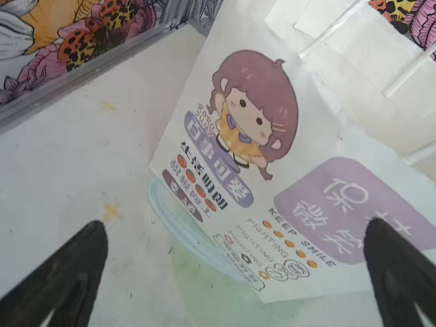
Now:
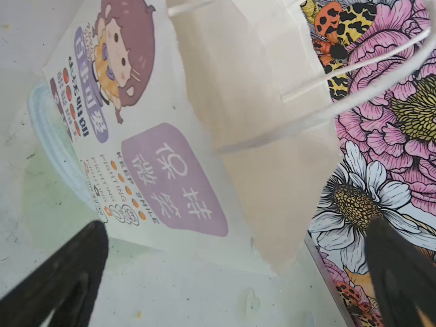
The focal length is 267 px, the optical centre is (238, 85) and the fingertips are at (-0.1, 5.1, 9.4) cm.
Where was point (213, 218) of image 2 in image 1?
[415, 232]
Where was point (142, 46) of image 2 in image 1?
[279, 98]
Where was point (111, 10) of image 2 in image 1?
[228, 82]
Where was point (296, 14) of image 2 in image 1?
[364, 10]
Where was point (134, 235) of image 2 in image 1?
[302, 289]
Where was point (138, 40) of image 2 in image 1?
[271, 95]
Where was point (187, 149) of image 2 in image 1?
[365, 173]
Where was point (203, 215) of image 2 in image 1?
[401, 233]
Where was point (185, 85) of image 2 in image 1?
[346, 112]
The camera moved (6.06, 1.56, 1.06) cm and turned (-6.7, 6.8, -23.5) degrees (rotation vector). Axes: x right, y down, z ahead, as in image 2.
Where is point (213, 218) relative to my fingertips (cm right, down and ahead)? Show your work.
Match in image 1: (415, 232)
Lens distortion: small
Corrected for the turn = (415, 232) rotated by (6.7, -6.8, 23.5) degrees = (307, 233)
Parallax in x = 307 − 213 = 94 px
Pixels from centre = 307 − 238 = 69 px
Depth = (focal length × move right − pixels from centre × move ahead) / parallax = (267 × 6.06 − 69 × 1.06) / 94 = (1618.02 − 73.14) / 94 = 1544.88 / 94 = 16.4 cm
Right of the camera ≈ -1.5 cm
Down from the camera ≈ 7.7 cm
From the fingertips = (right, down, depth) − fingertips = (-1.5, 7.7, 16.4) − (-0.1, 5.1, 9.4) = (-1.4, 2.6, 7.0) cm
If I closed now, would that point be between the fingertips? no
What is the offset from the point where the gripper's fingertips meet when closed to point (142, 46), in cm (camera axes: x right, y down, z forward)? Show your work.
Match in image 1: (279, 98)
Lens distortion: small
Corrected for the turn = (279, 98) rotated by (6.7, -6.8, 23.5) degrees = (246, 76)
Parallax in x = 246 − 142 = 104 px
Pixels from centre = 246 − 238 = 8 px
Depth = (focal length × move right − pixels from centre × move ahead) / parallax = (267 × 6.06 − 8 × 1.06) / 104 = (1618.02 − 8.48) / 104 = 1609.54 / 104 = 15.5 cm
Right of the camera ≈ -5.5 cm
Down from the camera ≈ -2.1 cm
From the fingertips = (right, down, depth) − fingertips = (-5.5, -2.1, 15.5) − (-0.1, 5.1, 9.4) = (-5.4, -7.2, 6.1) cm
If I closed now, would that point be between the fingertips? no
